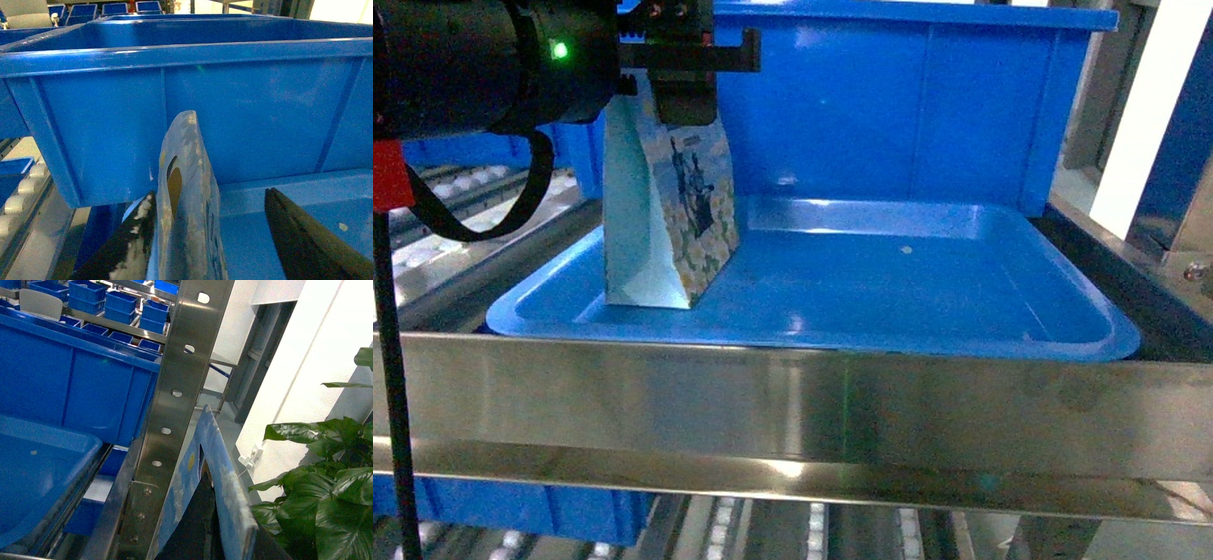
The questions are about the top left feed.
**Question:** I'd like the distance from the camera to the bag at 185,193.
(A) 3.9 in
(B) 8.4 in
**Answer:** (A) 3.9 in

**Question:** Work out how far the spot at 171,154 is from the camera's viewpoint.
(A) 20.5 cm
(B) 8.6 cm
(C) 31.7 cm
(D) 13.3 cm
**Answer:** (D) 13.3 cm

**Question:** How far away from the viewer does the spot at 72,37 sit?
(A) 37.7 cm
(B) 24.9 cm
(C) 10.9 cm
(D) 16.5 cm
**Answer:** (A) 37.7 cm

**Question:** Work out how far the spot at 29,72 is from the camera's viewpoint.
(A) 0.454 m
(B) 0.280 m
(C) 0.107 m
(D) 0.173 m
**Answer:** (D) 0.173 m

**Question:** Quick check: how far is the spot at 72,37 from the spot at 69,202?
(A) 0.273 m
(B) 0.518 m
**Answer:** (A) 0.273 m

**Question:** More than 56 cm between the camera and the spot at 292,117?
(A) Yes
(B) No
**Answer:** (B) No

